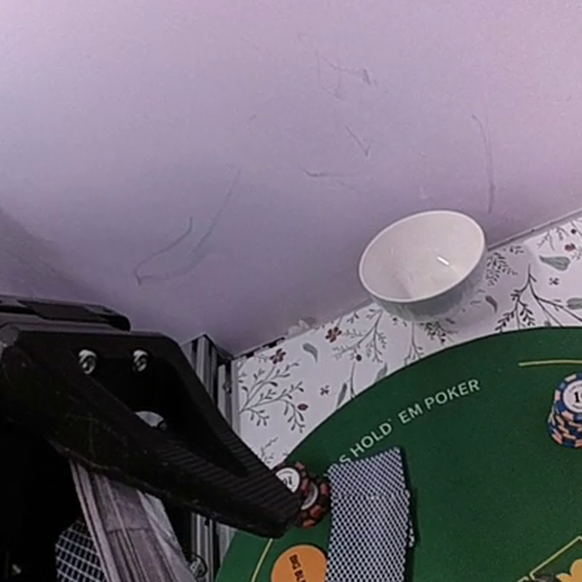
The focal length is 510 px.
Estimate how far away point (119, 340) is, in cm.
13.2
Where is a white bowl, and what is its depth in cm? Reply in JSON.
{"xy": [421, 267], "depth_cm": 47.9}
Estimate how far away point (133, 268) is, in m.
0.532
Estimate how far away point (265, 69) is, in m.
0.404
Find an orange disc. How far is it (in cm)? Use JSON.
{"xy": [299, 567], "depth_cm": 36.0}
